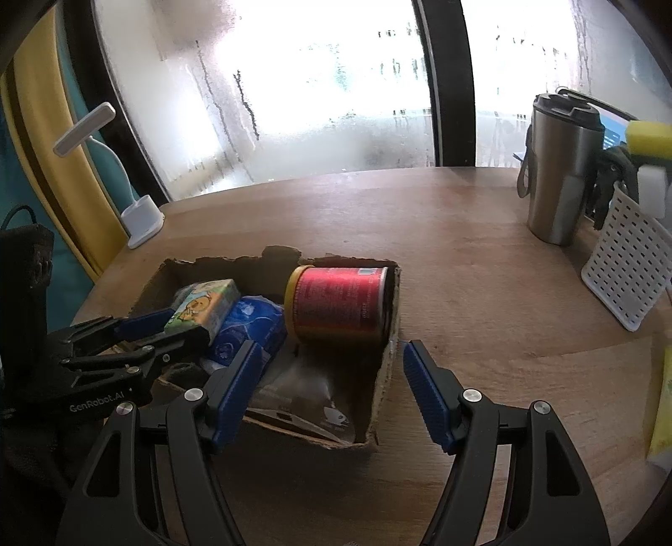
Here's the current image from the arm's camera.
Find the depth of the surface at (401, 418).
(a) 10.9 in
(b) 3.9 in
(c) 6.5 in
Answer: (c) 6.5 in
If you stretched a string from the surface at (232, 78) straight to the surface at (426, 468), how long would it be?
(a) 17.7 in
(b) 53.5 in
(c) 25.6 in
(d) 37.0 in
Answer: (c) 25.6 in
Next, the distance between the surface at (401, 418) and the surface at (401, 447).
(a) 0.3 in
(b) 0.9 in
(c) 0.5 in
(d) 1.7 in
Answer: (b) 0.9 in
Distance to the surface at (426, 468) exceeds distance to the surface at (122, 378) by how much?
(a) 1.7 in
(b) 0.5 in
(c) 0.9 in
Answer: (a) 1.7 in
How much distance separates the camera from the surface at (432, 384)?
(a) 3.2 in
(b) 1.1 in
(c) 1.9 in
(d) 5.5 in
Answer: (a) 3.2 in
